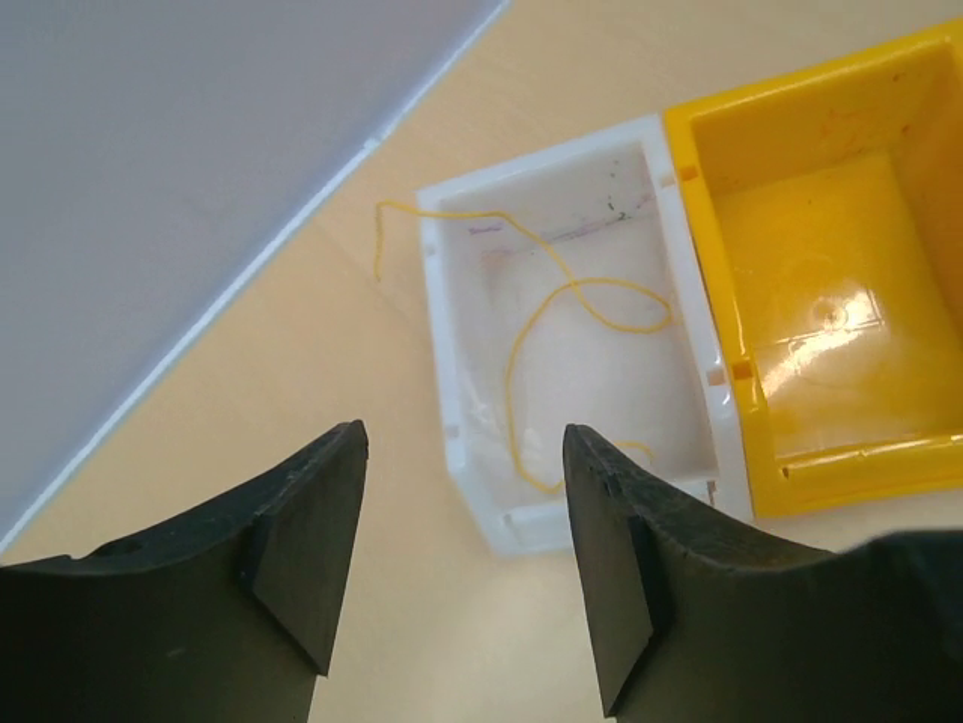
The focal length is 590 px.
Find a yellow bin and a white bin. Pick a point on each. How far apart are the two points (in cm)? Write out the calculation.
Yellow bin: at (820, 173), depth ~ 30.4 cm
White bin: at (596, 195), depth ~ 30.2 cm
Difference across the image ~ 11.9 cm
Depth difference = 30.4 - 30.2 = 0.2 cm
Distance = sqrt(difference across the image**2 + depth difference**2) = sqrt(11.9**2 + 0.2**2) = 11.9 cm
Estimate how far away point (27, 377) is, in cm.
36.8
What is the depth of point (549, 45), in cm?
38.0
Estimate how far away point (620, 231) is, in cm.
33.2
